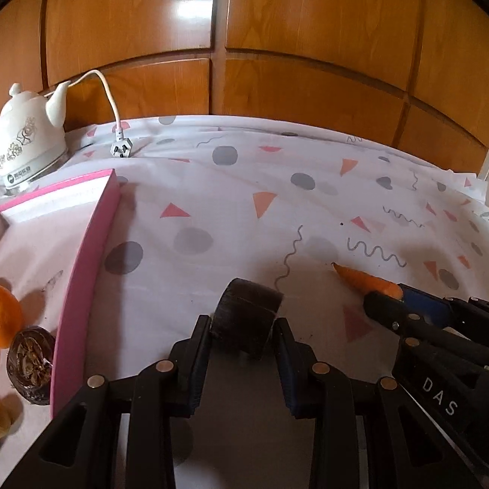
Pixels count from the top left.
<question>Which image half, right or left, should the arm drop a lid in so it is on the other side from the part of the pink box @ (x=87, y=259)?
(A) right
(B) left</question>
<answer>A</answer>
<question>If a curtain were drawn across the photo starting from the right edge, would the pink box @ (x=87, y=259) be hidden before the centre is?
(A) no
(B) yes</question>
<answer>A</answer>
